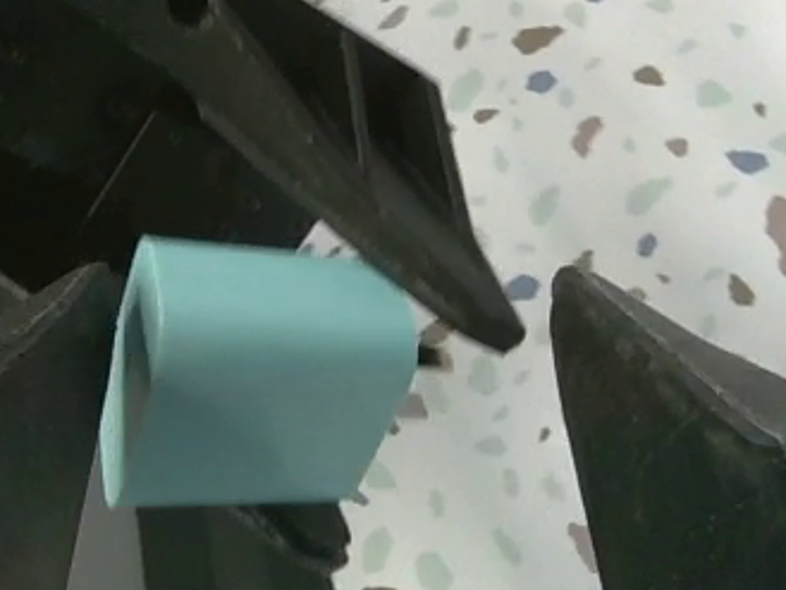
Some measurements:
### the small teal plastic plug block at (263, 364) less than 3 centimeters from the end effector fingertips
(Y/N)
Y

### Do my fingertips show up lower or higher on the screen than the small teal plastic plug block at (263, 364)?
higher

